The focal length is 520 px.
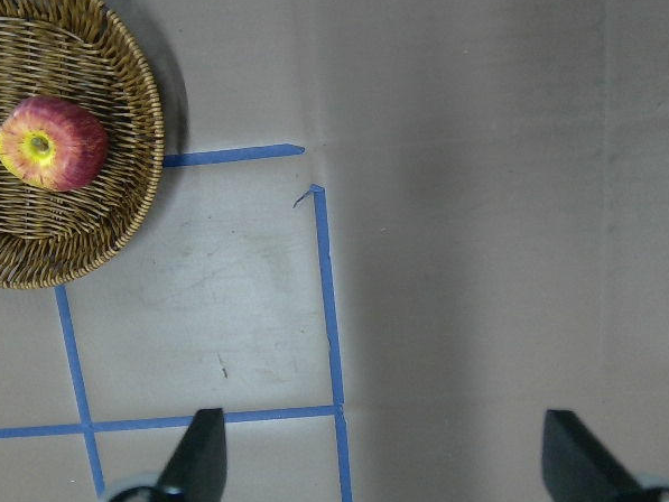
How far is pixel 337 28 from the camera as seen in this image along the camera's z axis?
40.5 cm

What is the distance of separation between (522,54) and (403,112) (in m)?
0.10

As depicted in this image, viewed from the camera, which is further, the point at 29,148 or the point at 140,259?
the point at 140,259

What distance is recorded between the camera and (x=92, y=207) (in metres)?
0.43

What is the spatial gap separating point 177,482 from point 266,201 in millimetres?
344

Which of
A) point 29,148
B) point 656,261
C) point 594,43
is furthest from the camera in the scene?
point 656,261

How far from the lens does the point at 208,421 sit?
0.13 m

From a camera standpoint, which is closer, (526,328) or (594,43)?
(594,43)

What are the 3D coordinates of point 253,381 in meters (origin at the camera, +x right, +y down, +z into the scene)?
(-0.073, 0.118, 0.474)

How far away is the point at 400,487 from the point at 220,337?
0.22 meters

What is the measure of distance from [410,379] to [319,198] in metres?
0.18

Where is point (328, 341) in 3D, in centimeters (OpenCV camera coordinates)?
(-0.5, 8.0, 46.5)

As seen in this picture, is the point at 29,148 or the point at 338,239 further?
the point at 338,239

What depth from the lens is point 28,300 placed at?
0.46 meters

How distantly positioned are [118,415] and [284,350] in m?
0.17

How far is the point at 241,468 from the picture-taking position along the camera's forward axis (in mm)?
494

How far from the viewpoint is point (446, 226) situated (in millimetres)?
440

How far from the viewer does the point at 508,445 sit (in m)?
0.49

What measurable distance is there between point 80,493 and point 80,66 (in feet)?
1.29

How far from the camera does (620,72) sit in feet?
1.34

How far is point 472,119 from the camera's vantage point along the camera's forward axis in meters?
0.42

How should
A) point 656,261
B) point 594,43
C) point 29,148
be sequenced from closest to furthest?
point 29,148 → point 594,43 → point 656,261

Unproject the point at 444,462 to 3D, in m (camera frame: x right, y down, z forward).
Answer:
(0.103, 0.198, 0.489)
